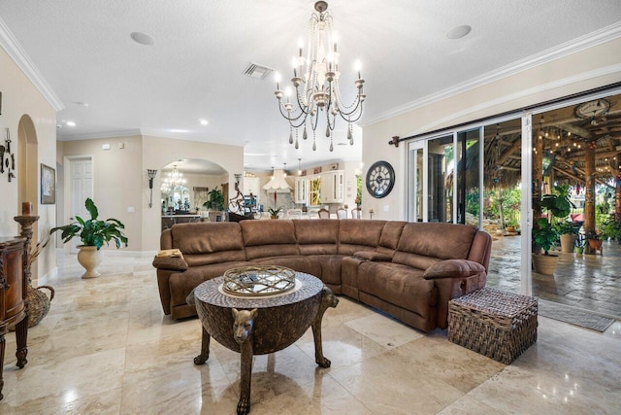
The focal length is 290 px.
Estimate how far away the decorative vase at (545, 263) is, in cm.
354.9
